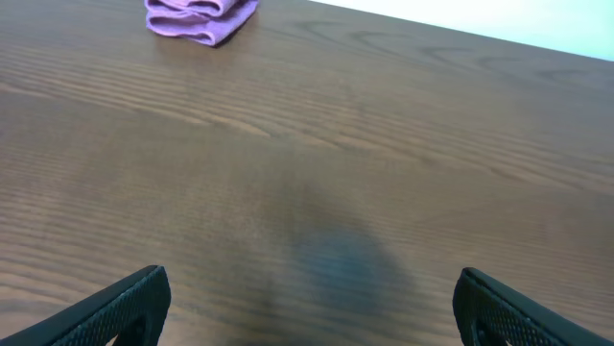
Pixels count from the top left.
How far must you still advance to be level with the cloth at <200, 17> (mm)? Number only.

365

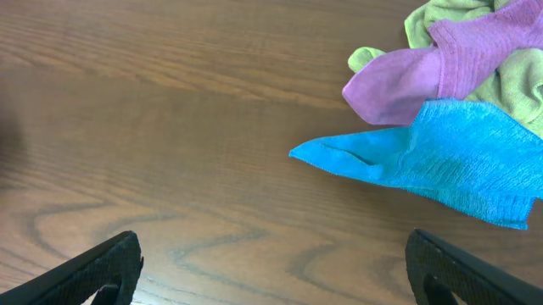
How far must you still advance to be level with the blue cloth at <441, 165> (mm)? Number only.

226

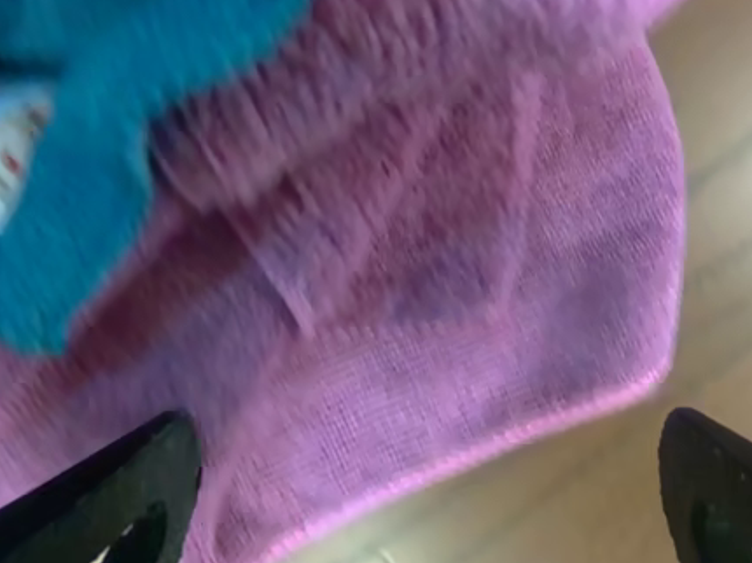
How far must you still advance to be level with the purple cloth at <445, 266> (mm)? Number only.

41

